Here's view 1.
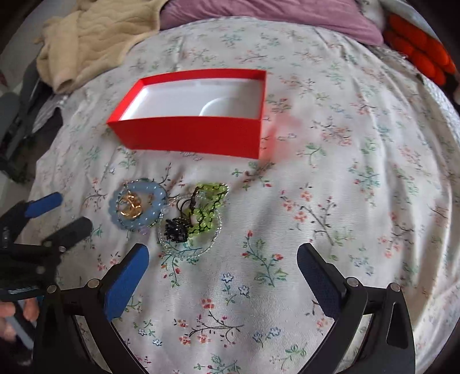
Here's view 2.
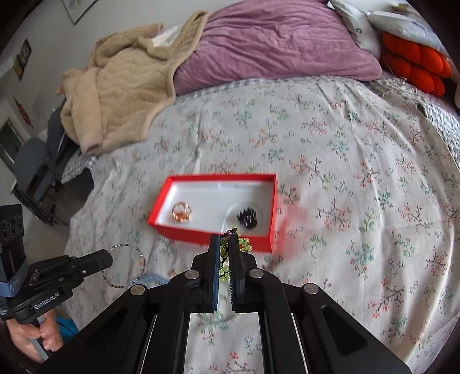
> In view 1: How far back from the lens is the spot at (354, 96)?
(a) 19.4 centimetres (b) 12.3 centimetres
a
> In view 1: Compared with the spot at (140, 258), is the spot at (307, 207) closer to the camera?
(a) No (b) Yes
a
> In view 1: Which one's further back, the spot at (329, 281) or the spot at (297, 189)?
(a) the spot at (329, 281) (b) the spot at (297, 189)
b
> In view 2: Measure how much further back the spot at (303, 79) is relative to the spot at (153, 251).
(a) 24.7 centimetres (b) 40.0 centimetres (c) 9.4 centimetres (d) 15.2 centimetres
d
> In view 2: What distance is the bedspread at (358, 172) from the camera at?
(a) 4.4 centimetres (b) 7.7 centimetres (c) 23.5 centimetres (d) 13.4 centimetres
c
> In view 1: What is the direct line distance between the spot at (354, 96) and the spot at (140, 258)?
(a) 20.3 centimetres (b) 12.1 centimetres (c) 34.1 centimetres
c
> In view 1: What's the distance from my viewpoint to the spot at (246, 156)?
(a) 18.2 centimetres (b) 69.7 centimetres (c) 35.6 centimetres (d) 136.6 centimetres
a
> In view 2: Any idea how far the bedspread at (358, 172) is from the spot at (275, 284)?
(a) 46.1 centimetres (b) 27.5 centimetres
b
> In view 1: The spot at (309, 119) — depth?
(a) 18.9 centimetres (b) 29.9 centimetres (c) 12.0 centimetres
a
